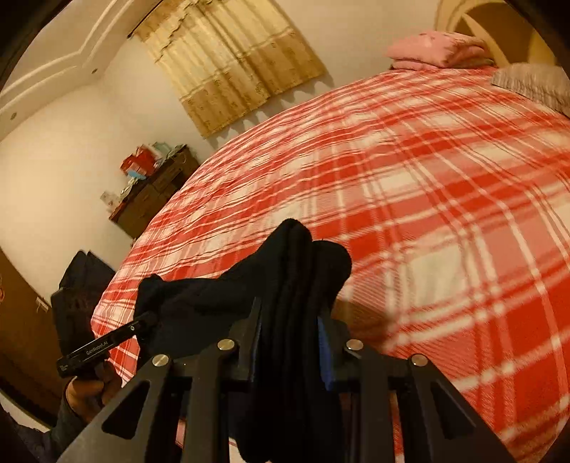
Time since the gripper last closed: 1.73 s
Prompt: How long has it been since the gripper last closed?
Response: 1.73 s

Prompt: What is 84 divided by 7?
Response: 84 divided by 7 is 12.

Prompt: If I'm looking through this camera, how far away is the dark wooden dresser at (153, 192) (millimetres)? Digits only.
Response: 1860

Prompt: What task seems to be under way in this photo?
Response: A dark piece of cloth or clothing is being handled on a bed, perhaps to fold or tidy it.

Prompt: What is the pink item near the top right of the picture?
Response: It is a folded piece of soft cloth, like a blanket or towel.

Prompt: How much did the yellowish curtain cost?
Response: Can't tell from the photo.

